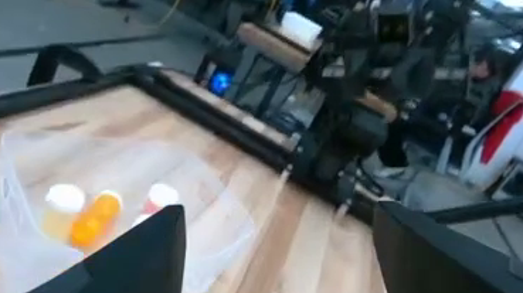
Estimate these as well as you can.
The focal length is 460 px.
The orange bottle near 91,225 — how much sideways and how much up or down to line up? Reply in plain English.
Answer:
To face the orange bottle near 91,225 head-on, the hand should translate 13.9 centimetres left and 15.2 centimetres down.
Determine how far the end effector tips are from the yellowish bottle near 65,197. Reply in plain English.
Answer:
From the fingertips, the distance to the yellowish bottle near 65,197 comes to 27.8 centimetres.
how far in front of the tool tip is the orange bottle near 91,225, along the approach
Reply in plain English.
Answer:
The orange bottle near 91,225 lies ahead of the gripper tips, along the gripper axis, by 26.1 centimetres.
